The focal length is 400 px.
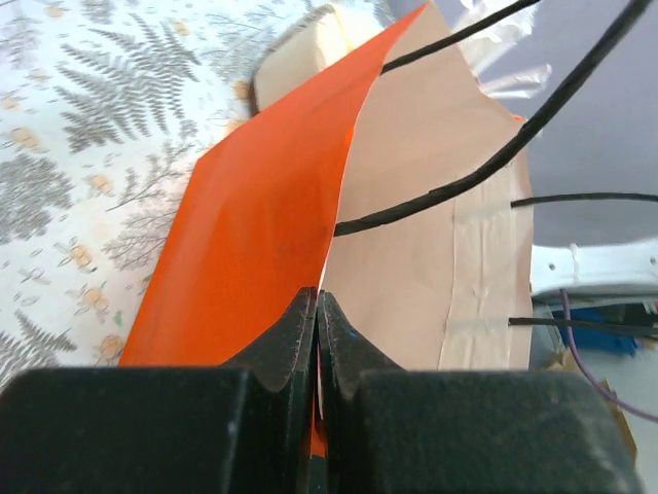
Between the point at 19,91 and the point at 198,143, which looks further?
the point at 198,143

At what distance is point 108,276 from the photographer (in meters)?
0.33

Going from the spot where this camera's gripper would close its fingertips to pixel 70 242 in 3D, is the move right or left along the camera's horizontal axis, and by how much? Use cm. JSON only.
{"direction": "left", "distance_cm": 19.5}

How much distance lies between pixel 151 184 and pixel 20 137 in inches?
3.91

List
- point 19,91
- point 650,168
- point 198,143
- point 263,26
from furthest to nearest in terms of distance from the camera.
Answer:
point 650,168 > point 263,26 > point 198,143 > point 19,91

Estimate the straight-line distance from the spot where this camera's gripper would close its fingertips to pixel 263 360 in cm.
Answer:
6.9

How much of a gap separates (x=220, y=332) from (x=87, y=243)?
0.688 feet

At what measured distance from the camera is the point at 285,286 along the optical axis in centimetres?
15.3

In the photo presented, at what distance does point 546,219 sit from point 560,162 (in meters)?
0.12

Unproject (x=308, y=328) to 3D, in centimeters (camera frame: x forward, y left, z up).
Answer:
(10.2, 0.3, -2.0)

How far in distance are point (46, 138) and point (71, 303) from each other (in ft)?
0.42

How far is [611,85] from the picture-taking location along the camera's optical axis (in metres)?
0.56

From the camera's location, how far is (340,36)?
1.196 feet

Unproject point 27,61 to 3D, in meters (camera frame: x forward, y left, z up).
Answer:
(0.306, 0.226, 0.145)

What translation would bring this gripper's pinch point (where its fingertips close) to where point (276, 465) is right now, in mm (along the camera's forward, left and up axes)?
(-96, 5, -11)

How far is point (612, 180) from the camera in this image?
64.1cm

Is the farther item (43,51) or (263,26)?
(263,26)

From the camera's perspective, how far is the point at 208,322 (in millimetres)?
184

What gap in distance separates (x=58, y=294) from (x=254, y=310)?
22.4 cm

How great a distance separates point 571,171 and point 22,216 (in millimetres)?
749

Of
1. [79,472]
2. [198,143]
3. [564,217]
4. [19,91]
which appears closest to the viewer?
[79,472]

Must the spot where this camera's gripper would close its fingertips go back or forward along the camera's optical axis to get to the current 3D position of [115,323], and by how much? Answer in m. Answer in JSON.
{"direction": "forward", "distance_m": 0.179}

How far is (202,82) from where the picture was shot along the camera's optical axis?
40.1 centimetres

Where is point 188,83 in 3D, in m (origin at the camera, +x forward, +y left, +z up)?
(0.391, 0.129, 0.163)

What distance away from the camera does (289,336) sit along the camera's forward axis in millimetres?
96

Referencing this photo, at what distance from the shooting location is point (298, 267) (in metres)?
0.15

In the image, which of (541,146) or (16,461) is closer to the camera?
(16,461)
